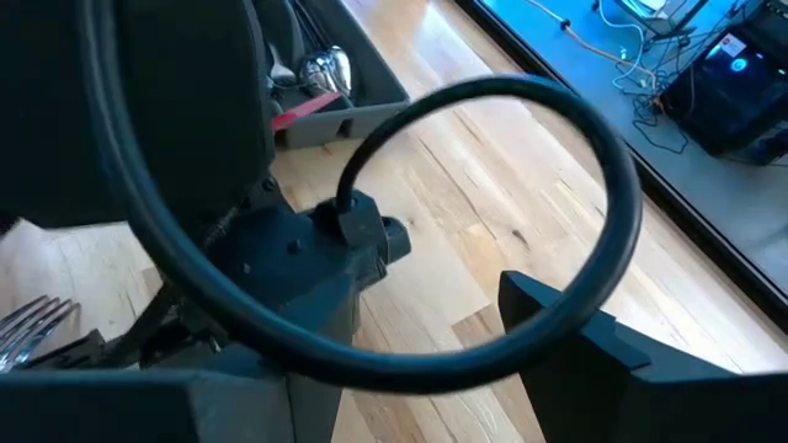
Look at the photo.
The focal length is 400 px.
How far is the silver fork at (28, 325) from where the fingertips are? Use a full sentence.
The separation between the fingertips and the silver fork at (28, 325) measures 24.8 centimetres.

